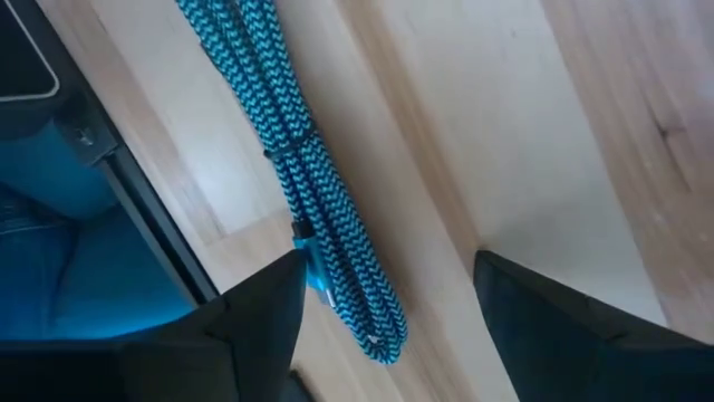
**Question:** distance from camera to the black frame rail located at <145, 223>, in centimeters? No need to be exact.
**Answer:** 14 cm.

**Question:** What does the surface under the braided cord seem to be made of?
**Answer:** Wood

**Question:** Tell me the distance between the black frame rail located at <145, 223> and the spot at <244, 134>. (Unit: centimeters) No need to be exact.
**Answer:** 6 cm.

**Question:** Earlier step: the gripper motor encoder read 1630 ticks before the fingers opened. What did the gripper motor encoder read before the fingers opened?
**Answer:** 1630 ticks

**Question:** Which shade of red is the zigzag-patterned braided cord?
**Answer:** Not red; it's blue and black.

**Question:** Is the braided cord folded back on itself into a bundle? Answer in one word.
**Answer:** Yes

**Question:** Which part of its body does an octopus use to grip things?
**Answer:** An octopus grips things with the suckers on its arms.

